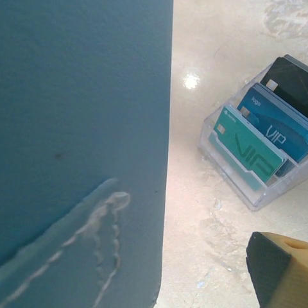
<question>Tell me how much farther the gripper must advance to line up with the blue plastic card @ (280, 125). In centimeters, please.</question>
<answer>In the pointing direction, the distance still to close between the jaws and the blue plastic card @ (280, 125) is 16.8 cm.</answer>
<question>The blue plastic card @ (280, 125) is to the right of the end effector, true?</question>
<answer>yes</answer>
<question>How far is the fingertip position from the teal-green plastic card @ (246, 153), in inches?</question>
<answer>Straight-line range from the fingertips to the teal-green plastic card @ (246, 153): 8.8 in.</answer>
